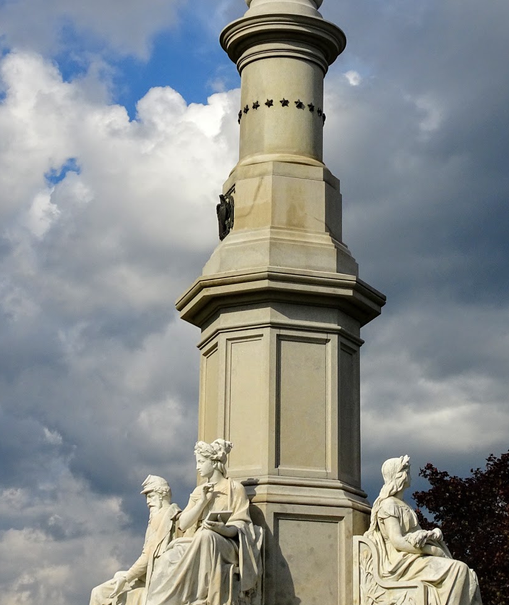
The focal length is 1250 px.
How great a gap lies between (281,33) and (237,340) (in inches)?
163

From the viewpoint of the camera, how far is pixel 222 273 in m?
15.2

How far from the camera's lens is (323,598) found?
14.3 meters

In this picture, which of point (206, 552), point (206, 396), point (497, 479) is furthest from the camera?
point (497, 479)

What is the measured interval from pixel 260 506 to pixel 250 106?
5308mm

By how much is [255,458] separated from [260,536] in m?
1.06

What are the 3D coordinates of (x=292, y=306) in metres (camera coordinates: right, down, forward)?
(0.46, 0.04, 15.16)

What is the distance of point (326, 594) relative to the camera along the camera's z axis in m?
14.3

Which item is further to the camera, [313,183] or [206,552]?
[313,183]

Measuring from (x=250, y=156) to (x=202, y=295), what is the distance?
2149 mm

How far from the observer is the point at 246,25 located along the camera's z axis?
16298 millimetres

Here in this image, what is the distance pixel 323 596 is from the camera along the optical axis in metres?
14.3

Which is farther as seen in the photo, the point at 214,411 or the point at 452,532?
the point at 452,532

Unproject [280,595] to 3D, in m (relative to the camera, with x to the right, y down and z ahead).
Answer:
(0.29, 3.25, 14.16)

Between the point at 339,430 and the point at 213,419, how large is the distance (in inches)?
60.8

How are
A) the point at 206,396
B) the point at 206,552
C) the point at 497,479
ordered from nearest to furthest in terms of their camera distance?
the point at 206,552 → the point at 206,396 → the point at 497,479

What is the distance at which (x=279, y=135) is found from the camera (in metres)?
16.1

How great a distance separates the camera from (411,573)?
46.2ft

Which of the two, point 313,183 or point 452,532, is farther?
point 452,532

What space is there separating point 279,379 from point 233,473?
1214 mm

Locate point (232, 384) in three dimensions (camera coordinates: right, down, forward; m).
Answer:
(-0.26, 0.97, 15.07)

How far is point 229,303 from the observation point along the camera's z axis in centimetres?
1529

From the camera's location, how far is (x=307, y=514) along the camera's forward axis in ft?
47.3
